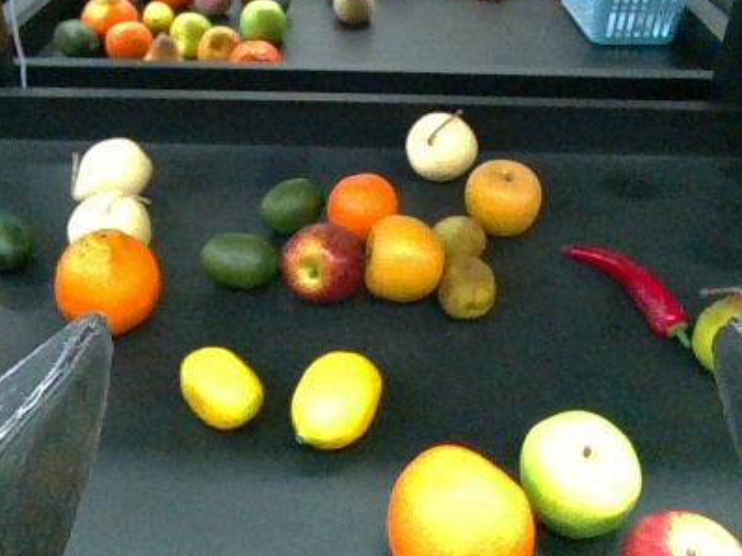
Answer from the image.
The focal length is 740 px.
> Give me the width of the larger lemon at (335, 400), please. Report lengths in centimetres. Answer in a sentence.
The larger lemon at (335, 400) has a width of 6.7 centimetres.
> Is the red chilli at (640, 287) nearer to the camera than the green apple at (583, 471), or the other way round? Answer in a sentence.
The nearer to the camera, of the green apple at (583, 471) and the red chilli at (640, 287), is the green apple.
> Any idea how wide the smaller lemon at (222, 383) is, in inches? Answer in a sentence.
To grasp the smaller lemon at (222, 383), the gripper must open about 3.0 inches.
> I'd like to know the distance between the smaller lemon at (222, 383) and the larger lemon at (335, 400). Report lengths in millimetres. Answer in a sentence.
Going straight from the smaller lemon at (222, 383) to the larger lemon at (335, 400) covers 95 millimetres.
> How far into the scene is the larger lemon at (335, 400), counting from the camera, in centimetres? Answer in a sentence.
From the viewpoint of this photo, the larger lemon at (335, 400) is 57.8 centimetres away.
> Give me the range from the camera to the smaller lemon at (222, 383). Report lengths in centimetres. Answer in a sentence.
The z-distance from the camera to the smaller lemon at (222, 383) is 60.0 centimetres.
